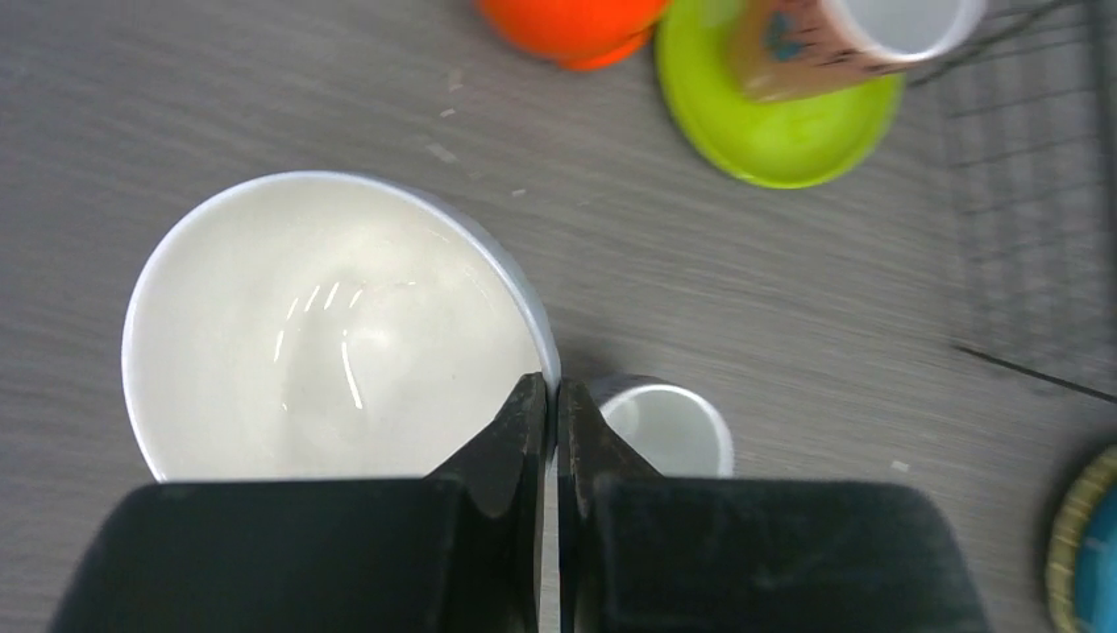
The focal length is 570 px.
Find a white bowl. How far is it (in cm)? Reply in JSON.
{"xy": [329, 330], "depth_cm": 18.3}
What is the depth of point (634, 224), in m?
0.327
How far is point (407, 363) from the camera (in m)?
0.185
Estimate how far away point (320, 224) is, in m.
0.163
